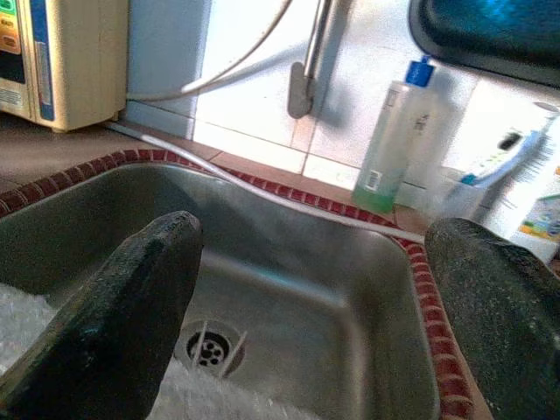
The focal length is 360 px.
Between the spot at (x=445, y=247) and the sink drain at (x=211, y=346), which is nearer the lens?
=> the spot at (x=445, y=247)
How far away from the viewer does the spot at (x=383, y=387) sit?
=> 36.1 cm
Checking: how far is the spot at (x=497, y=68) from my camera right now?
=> 42.8 cm
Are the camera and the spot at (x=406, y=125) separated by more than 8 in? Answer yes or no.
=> yes
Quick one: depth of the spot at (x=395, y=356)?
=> 36.0 cm
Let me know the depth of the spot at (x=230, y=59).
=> 52.6 cm
